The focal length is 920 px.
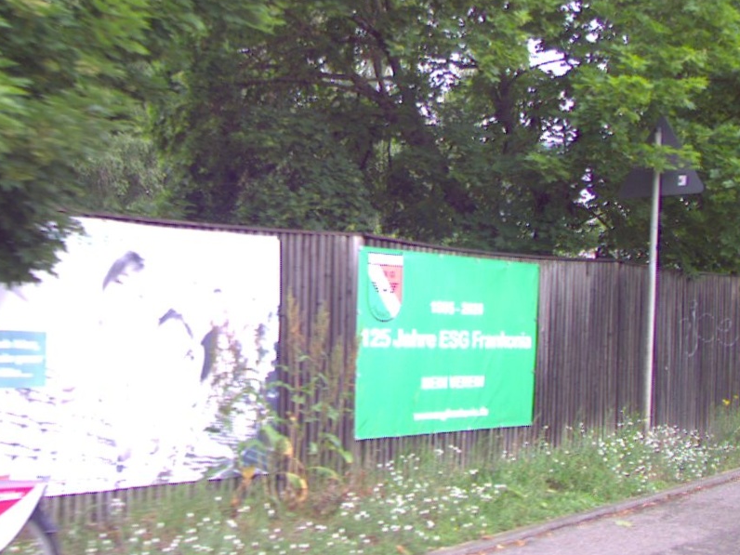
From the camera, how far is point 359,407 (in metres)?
7.20

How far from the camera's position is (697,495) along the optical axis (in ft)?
26.5

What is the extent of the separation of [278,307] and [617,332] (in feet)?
15.8

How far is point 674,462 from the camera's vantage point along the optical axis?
8.51 m

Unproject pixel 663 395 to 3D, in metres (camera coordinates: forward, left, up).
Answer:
(11.22, -3.21, -1.30)

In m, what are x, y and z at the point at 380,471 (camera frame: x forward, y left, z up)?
(7.48, -0.06, -1.50)

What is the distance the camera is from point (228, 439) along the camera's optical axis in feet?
20.7

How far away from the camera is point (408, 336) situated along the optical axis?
25.9 feet

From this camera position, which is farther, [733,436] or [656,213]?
[656,213]

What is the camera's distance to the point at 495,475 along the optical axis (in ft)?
24.3

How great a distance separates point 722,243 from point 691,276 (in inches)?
40.6

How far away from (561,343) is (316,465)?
3976mm

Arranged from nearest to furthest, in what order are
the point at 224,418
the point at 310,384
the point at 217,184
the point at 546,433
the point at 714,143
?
1. the point at 224,418
2. the point at 310,384
3. the point at 546,433
4. the point at 714,143
5. the point at 217,184

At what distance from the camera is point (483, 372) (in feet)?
28.3

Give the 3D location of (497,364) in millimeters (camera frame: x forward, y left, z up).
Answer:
(8781, -1118, -778)

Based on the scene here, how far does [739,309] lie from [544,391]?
13.7ft

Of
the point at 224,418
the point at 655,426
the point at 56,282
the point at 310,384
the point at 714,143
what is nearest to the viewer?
the point at 56,282

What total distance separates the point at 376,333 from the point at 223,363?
1.63m

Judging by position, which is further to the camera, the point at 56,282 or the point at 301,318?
the point at 301,318

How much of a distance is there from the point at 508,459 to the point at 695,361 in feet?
14.2

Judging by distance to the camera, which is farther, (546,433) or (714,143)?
(714,143)

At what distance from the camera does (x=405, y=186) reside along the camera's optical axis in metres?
13.1

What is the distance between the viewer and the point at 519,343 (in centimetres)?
900
